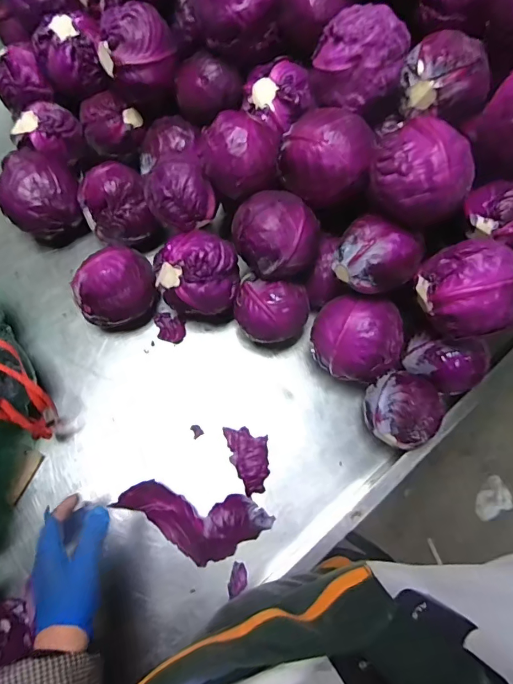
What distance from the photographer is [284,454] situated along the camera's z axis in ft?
1.923

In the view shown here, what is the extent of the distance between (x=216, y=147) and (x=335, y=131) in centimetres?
14.1

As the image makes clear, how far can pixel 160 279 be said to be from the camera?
0.565 m

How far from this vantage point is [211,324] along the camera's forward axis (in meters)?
0.638

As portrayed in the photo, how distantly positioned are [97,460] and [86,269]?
26.6 centimetres

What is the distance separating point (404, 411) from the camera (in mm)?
509

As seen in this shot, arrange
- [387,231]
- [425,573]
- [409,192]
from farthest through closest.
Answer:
[387,231] > [409,192] > [425,573]

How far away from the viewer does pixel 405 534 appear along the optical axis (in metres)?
1.322

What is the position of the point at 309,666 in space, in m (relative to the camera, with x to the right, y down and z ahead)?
(0.030, 0.186, 0.237)

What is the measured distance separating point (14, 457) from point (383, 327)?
52.9 centimetres

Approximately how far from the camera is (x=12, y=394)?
52.1cm

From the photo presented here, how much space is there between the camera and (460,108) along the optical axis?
0.517 m

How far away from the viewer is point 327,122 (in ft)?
1.596

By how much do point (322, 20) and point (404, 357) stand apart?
439mm

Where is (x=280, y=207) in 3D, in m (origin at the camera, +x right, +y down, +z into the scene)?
(0.029, -0.164, 0.502)

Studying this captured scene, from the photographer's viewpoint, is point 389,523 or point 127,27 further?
point 389,523

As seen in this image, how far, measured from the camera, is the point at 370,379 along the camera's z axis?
55.3cm

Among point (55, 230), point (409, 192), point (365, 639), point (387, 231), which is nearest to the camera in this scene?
point (365, 639)

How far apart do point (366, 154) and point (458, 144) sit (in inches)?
4.29

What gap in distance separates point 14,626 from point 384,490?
497 millimetres

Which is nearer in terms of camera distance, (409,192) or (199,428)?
(409,192)

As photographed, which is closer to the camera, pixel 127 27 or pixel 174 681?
pixel 174 681

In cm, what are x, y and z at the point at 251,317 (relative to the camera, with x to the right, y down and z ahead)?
(-0.6, -3.3, 56.2)
